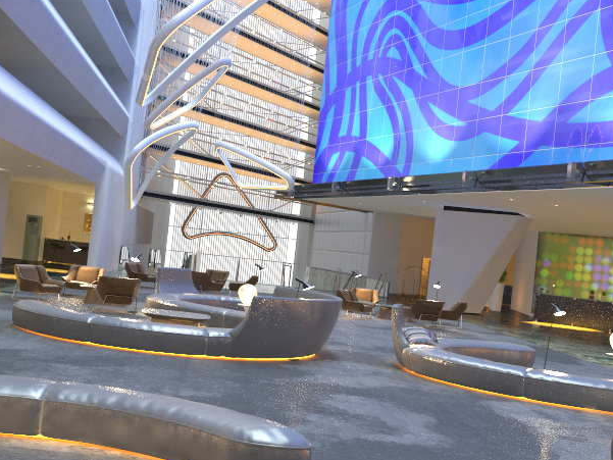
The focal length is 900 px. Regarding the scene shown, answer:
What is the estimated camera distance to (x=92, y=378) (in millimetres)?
10128

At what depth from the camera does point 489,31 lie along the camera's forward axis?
103 ft

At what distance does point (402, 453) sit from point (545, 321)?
29.4 m

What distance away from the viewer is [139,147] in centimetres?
3457

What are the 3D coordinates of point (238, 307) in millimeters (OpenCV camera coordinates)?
(-1652, 1872, 21748)

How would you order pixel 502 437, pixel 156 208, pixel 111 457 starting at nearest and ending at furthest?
1. pixel 111 457
2. pixel 502 437
3. pixel 156 208

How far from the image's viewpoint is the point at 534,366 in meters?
17.6

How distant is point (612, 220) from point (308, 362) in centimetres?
2224

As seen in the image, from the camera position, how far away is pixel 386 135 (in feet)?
123

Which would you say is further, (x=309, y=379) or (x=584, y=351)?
(x=584, y=351)

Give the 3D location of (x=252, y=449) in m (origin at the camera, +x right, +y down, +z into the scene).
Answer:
(-0.37, 1.52, 6.24)

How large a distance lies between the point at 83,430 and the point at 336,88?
3696 cm

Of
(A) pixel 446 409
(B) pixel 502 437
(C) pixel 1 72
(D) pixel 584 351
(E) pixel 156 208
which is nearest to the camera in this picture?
(B) pixel 502 437

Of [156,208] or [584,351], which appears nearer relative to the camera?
[584,351]

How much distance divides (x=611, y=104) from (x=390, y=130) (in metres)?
12.8

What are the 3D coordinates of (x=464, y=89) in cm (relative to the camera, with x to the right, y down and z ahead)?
(550, -493, 3232)

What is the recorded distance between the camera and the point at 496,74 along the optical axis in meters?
30.6

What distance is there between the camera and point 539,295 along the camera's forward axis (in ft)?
119

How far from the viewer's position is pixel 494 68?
101 ft

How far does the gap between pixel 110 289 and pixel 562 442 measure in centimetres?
1110

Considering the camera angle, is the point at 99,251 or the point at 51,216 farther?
the point at 51,216

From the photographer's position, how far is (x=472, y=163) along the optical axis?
31.3 metres

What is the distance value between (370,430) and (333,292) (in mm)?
33085
